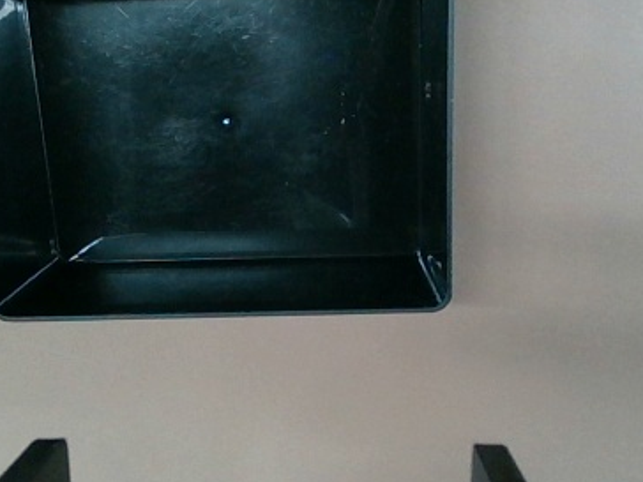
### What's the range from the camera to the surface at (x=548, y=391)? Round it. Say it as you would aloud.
Fifty-nine centimetres

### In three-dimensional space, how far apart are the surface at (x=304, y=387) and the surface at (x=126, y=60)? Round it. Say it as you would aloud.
Thirty-one centimetres

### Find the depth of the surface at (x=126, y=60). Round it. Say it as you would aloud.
Fifty-three centimetres

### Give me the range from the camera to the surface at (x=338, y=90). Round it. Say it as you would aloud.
Fifty-three centimetres

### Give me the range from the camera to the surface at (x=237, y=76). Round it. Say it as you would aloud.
Fifty-three centimetres

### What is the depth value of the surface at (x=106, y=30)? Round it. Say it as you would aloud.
Fifty-two centimetres

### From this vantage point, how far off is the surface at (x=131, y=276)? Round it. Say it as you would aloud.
Fifty-five centimetres

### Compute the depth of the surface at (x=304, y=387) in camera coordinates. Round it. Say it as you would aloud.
Sixty centimetres

